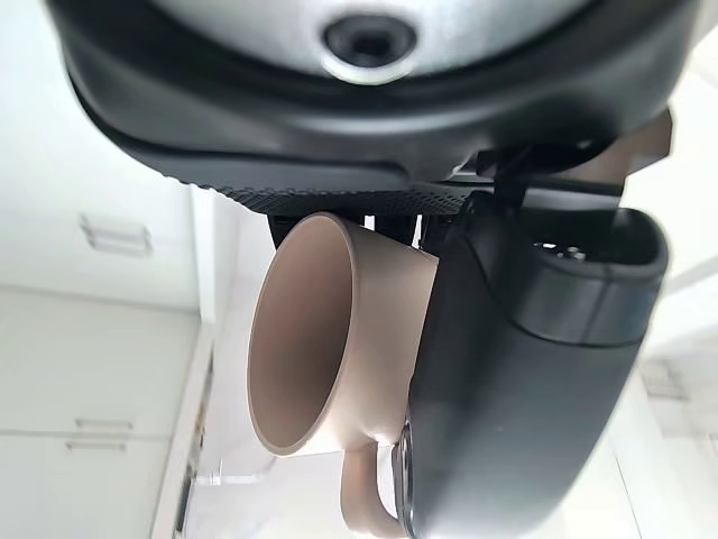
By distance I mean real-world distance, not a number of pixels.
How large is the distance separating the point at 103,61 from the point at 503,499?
107 millimetres

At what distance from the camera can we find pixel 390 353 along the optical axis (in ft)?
0.335

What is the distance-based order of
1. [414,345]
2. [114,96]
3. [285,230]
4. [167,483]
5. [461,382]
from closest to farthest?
1. [114,96]
2. [461,382]
3. [414,345]
4. [285,230]
5. [167,483]

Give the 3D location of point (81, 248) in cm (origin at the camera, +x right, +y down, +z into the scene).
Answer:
(-73.6, -8.7, 85.3)

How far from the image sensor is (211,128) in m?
0.052

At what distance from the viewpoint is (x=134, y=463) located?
34.12 inches

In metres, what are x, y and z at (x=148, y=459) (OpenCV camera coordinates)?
(-0.584, 0.453, 0.879)

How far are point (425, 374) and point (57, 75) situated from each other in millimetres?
745

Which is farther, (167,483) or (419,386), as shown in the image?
(167,483)

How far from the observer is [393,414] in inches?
4.00

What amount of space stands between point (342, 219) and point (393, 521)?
0.330 feet

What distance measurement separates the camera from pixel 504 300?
2.38 inches

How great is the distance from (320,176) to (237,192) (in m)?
0.046

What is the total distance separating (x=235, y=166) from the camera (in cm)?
6.2

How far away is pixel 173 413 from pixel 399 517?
104.7cm

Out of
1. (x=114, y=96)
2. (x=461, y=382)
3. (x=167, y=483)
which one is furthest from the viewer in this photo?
(x=167, y=483)

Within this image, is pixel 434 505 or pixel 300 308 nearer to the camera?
pixel 434 505

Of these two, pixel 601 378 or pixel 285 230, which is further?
pixel 285 230

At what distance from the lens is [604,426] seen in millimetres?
68

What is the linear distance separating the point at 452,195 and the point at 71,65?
94 mm

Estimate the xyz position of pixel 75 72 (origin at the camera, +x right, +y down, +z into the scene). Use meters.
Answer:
(-0.043, -0.030, 0.048)

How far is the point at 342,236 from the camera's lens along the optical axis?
0.425 feet

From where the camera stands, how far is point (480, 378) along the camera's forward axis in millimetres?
67
